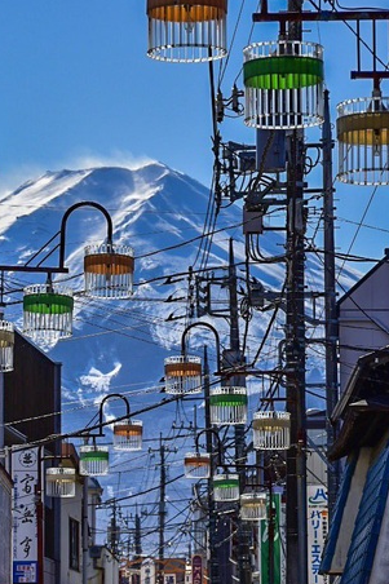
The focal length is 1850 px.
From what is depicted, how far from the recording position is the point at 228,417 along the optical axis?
105 feet

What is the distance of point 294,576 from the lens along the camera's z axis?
35.0 m

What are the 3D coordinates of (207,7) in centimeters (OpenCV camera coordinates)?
(9, -193, 1273)

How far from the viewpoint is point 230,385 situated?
114 feet

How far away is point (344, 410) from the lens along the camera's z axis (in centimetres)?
3728

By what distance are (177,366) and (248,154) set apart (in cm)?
1107

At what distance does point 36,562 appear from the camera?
143 ft

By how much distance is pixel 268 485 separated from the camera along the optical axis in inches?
1830

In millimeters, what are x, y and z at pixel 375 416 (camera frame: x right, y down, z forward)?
(3599, 2480, 36915)

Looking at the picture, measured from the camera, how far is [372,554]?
34.4 metres

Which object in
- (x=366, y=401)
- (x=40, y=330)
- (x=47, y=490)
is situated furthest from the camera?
(x=47, y=490)

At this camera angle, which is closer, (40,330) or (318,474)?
(40,330)

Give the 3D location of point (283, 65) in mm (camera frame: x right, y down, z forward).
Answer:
(581, -1478, 12245)

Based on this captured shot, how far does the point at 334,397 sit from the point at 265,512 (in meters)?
15.9

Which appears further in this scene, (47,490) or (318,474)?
(318,474)

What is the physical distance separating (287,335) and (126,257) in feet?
50.4

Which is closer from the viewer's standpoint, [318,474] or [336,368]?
[336,368]

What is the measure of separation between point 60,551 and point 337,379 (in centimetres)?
2487

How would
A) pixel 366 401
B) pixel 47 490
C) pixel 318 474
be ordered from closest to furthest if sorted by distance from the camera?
pixel 366 401
pixel 47 490
pixel 318 474

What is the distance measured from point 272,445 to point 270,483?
475 inches

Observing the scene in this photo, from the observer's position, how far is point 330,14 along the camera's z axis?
14.0 m

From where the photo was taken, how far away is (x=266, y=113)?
1230cm

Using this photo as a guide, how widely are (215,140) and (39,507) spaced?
33.1 feet
